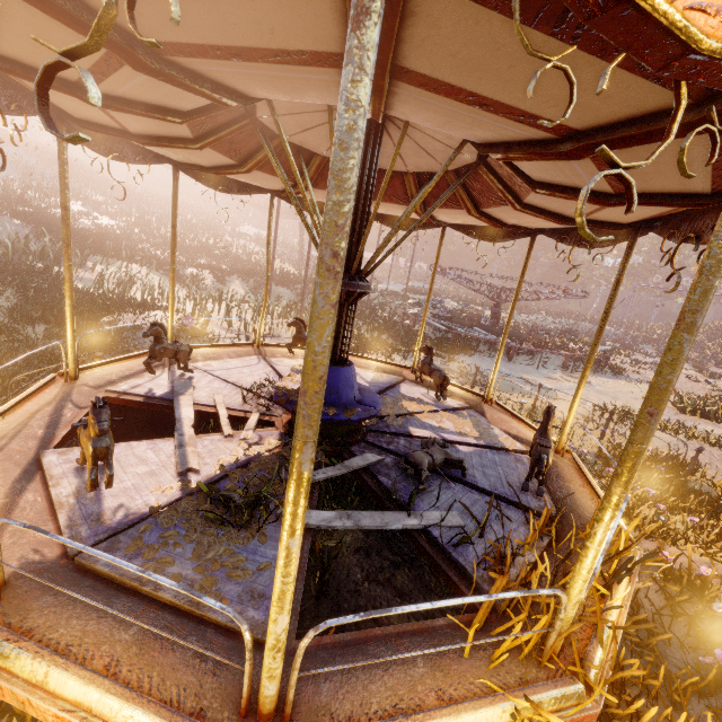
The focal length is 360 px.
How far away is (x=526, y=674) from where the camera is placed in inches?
93.2

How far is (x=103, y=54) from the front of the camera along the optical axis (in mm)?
2344

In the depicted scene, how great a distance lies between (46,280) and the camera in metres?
13.1

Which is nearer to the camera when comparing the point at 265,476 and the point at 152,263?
the point at 265,476

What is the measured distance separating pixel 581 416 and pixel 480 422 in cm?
757

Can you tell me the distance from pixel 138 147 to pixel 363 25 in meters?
6.21

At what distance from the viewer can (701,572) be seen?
514 centimetres

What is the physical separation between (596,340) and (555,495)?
2274 millimetres

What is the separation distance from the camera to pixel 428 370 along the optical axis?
24.3ft

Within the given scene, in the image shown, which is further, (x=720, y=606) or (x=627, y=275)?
(x=627, y=275)

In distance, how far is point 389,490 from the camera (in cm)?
418

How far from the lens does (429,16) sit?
149 cm

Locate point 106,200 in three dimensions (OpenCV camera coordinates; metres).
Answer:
(-22.75, -14.38, 32.28)

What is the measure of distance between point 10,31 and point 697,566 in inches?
353

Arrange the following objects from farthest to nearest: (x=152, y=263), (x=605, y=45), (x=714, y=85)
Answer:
(x=152, y=263)
(x=605, y=45)
(x=714, y=85)

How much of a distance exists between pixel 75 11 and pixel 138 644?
3.46 meters

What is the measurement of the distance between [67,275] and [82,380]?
4.97ft

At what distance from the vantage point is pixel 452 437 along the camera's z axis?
5.82 metres

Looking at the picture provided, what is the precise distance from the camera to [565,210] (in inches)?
172

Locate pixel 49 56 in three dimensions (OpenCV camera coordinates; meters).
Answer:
(-2.22, -2.16, 2.57)

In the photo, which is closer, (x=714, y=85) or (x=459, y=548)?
(x=714, y=85)

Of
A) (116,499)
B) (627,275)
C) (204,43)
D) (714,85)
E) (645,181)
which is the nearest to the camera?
(714,85)

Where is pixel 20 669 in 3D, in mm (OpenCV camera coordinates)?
(-1803, 1636, 1914)
